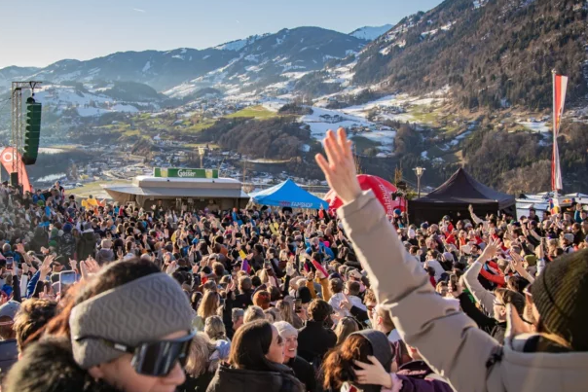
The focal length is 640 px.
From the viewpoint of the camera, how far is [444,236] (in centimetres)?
1704

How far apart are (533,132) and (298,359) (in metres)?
81.8

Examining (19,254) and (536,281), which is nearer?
(536,281)

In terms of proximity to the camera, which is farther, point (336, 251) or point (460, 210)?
point (460, 210)

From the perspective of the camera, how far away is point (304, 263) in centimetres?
1170

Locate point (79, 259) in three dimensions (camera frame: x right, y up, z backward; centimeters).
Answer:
(-480, -141, -1387)

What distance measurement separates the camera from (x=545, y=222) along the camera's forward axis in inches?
746

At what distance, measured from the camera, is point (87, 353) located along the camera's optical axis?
125 cm

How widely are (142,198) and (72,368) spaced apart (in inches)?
1464

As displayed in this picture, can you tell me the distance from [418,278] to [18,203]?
25156 millimetres

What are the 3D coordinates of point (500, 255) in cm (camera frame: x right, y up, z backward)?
(340, -100, -1088)

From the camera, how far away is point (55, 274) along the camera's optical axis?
8.23 meters

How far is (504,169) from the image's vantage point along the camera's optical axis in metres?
75.3

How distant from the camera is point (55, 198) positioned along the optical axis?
985 inches

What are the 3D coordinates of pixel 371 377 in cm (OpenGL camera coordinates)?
(29, -68, -237)

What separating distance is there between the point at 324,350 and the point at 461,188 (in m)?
21.1

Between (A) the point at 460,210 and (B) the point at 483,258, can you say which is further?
(A) the point at 460,210

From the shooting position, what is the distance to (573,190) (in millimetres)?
70850

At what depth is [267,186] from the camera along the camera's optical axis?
68.6 meters

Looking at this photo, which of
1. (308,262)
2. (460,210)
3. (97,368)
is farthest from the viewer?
(460,210)

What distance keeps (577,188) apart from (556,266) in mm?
74734

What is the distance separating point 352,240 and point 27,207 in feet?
78.5

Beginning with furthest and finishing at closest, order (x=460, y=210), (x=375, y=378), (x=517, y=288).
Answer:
(x=460, y=210)
(x=517, y=288)
(x=375, y=378)
